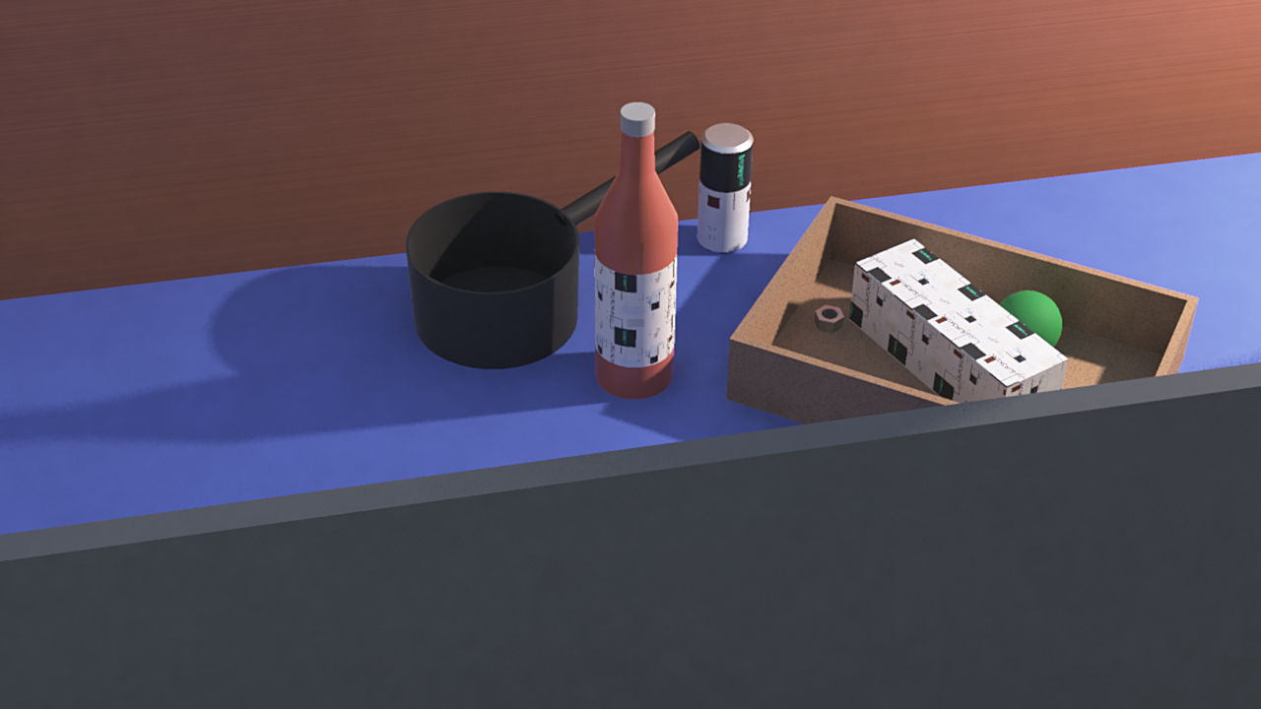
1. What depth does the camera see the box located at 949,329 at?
181 cm
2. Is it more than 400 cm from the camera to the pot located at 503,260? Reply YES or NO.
NO
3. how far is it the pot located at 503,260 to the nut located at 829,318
34 cm
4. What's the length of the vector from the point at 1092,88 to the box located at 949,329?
59 cm
